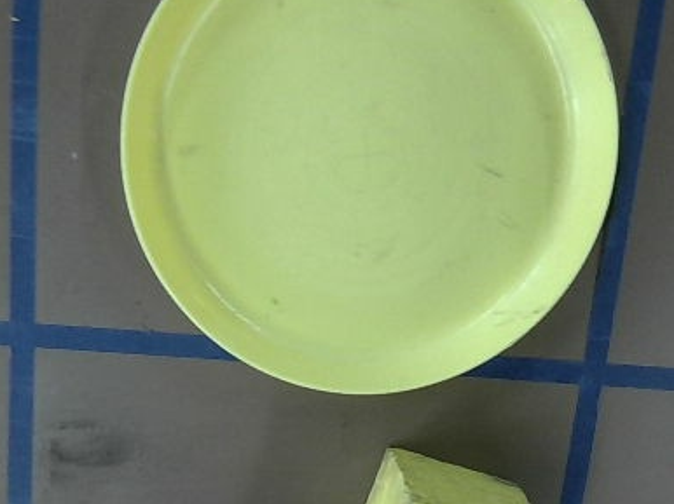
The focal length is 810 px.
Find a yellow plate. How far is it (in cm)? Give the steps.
Pixel: (369, 135)
Edges: (123, 170), (613, 170)
Size in the image = 613 − 123 = 490 px
Real size ≈ 18.5 cm
Depth = focal length × real size ÷ size in the image = 810 × 18.5 ÷ 490 = 30.6 cm
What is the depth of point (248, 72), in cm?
30.6
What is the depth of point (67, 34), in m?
0.303
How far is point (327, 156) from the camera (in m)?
0.314
